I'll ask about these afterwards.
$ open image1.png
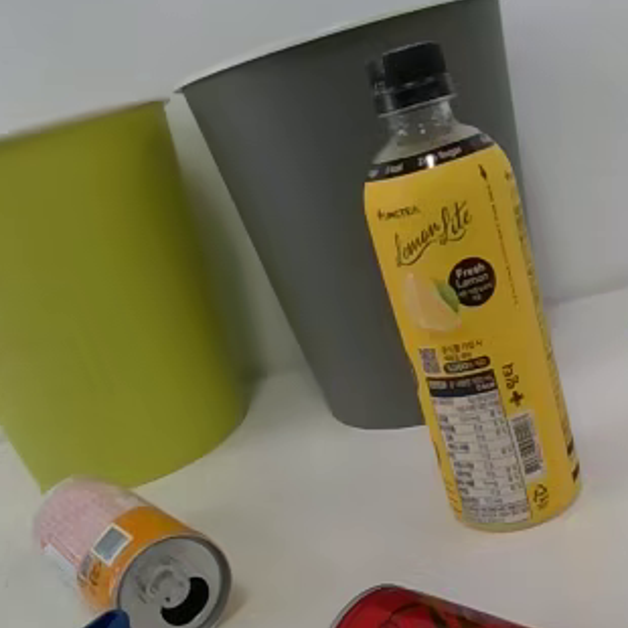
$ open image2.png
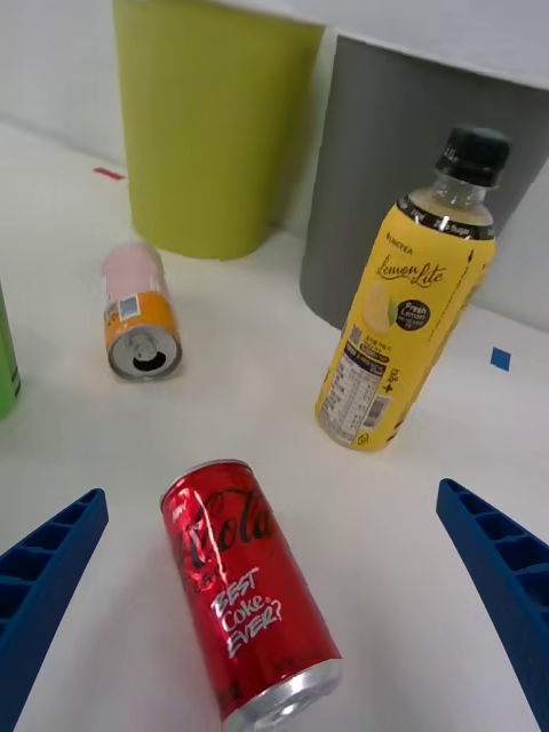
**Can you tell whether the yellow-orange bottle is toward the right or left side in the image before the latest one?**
Right.

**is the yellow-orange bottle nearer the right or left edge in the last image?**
Right.

